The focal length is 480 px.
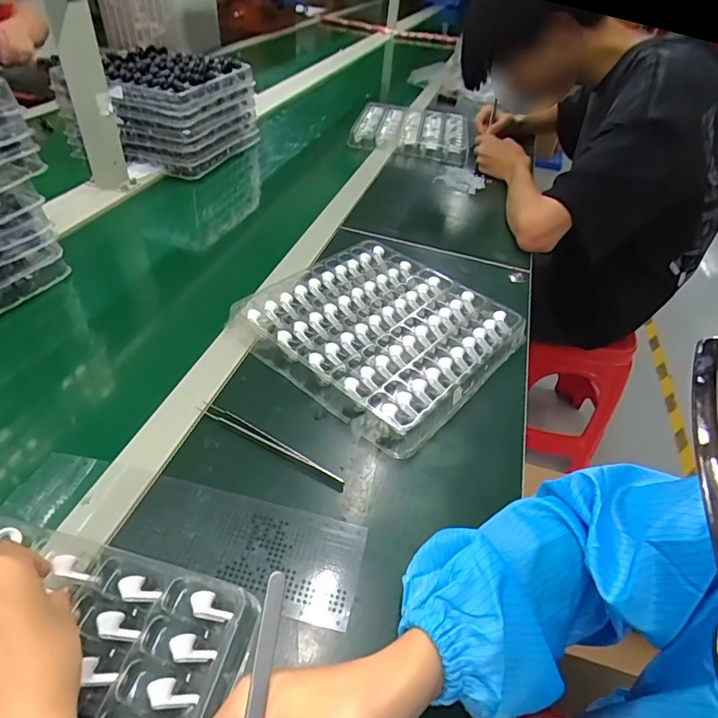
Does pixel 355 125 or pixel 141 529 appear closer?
pixel 141 529

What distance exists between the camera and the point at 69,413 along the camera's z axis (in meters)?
0.687

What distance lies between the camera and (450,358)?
50.2 centimetres

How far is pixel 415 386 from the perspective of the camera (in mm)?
467

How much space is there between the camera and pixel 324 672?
0.252m

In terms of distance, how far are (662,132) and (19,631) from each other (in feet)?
3.060

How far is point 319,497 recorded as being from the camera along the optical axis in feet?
1.307

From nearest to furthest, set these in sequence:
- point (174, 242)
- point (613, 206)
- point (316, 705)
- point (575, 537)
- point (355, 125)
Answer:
point (316, 705)
point (575, 537)
point (613, 206)
point (174, 242)
point (355, 125)

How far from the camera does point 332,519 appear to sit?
1.268 ft

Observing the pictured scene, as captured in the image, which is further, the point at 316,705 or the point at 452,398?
the point at 452,398

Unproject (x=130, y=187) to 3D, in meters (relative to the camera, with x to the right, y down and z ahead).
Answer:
(-0.377, -0.283, 0.790)

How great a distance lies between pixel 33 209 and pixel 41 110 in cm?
57.0

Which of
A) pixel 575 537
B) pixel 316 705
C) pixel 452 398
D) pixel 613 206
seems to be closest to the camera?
pixel 316 705

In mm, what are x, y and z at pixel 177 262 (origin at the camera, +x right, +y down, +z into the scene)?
(-360, -191, 951)

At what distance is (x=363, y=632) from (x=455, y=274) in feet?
1.551

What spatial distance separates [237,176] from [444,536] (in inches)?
34.75

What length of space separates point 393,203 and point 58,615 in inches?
32.12

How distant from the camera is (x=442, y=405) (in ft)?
1.532

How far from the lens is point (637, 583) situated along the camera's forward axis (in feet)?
0.944

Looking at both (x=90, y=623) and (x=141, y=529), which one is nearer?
(x=90, y=623)

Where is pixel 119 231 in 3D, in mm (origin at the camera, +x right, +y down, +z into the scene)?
(-438, -233, 874)

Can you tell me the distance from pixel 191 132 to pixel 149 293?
1.062ft

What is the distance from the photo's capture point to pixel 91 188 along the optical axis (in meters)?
0.784
